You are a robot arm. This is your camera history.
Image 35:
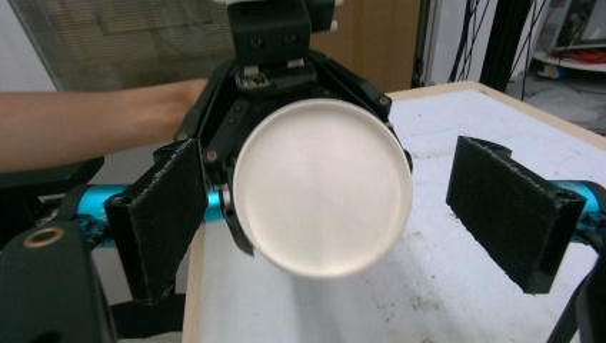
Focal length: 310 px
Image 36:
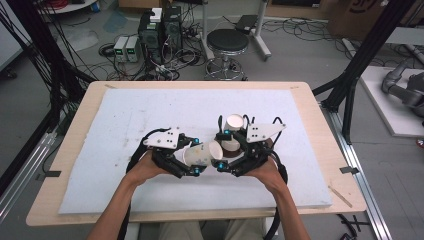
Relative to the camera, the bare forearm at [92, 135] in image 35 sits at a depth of 31.7cm.
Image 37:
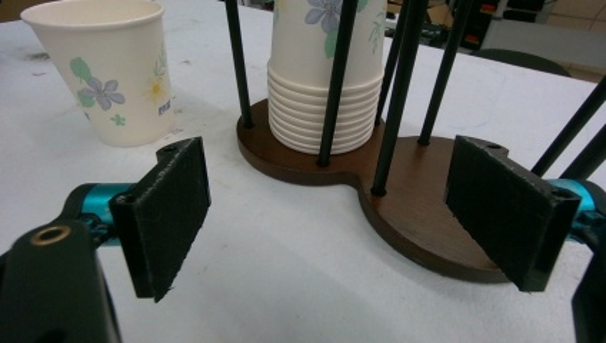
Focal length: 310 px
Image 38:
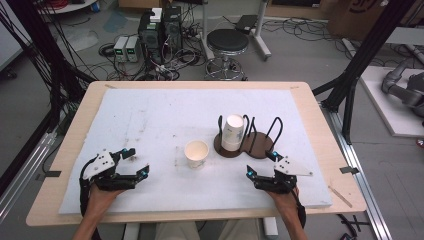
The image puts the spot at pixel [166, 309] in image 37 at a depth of 12.7cm.
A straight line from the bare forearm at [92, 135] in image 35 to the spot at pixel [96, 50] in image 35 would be 212.3cm long.
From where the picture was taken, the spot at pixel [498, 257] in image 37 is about 8.4cm away.
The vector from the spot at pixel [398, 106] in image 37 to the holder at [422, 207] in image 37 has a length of 5.8cm.
